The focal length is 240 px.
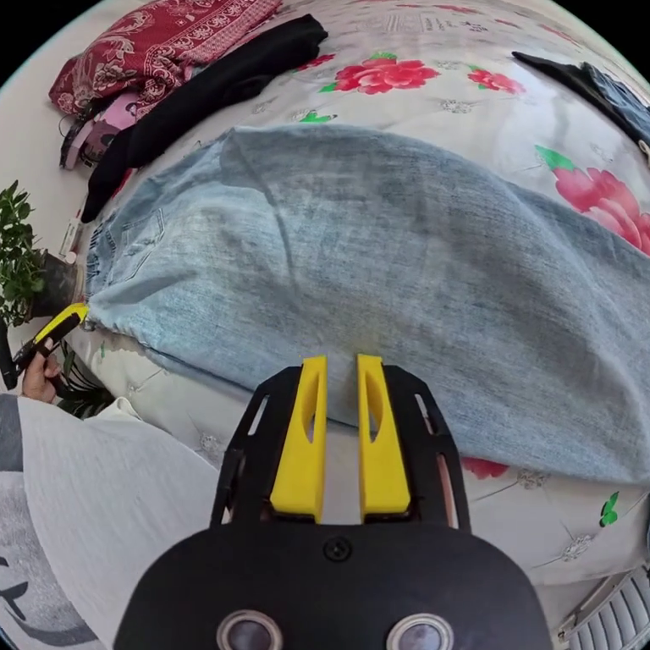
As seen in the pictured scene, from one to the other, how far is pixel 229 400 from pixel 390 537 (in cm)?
25.1

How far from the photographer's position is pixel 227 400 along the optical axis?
0.833ft

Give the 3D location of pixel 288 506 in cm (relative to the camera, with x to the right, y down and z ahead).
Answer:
(-1.1, 4.9, 5.2)

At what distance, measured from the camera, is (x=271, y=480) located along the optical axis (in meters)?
0.06

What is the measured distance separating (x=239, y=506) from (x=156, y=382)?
358 millimetres

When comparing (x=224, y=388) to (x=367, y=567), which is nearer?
(x=367, y=567)

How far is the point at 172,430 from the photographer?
27.9 cm

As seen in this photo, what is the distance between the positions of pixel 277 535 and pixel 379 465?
3.6 cm

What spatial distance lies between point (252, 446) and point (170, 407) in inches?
12.14

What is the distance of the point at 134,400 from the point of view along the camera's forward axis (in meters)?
0.33

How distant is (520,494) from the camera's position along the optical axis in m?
0.13

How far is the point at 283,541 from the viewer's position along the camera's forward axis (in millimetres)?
39

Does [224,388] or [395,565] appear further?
[224,388]

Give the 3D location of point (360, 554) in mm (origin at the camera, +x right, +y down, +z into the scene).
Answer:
(8, 49, 35)

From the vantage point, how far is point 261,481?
59 millimetres

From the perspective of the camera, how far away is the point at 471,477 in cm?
14.8

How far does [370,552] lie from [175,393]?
34.2cm

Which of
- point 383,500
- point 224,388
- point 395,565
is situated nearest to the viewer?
point 395,565

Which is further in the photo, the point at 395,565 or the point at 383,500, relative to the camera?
the point at 383,500

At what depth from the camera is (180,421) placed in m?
0.28

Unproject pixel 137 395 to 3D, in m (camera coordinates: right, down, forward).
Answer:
(-0.331, 0.109, 0.329)

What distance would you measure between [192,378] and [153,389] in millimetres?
109

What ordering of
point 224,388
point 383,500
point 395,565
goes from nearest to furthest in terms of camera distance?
point 395,565 → point 383,500 → point 224,388
